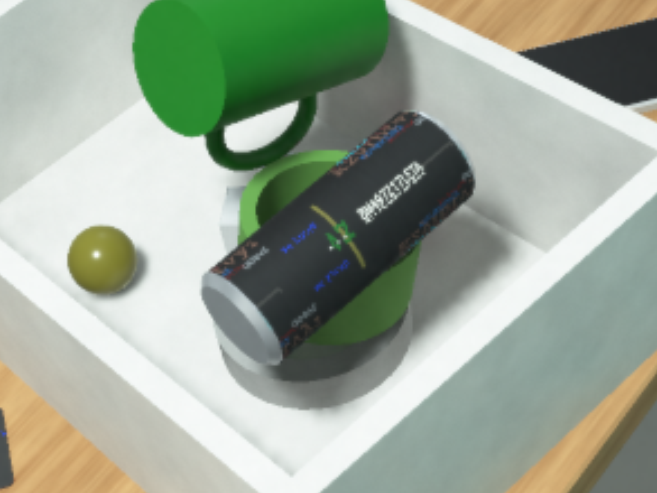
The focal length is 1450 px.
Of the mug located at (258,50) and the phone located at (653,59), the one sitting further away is the phone.
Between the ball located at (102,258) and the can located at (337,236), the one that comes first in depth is the can.
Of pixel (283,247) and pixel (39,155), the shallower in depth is pixel (283,247).
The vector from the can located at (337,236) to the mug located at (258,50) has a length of 3.7 inches.
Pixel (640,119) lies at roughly 27.2 inches from the camera.
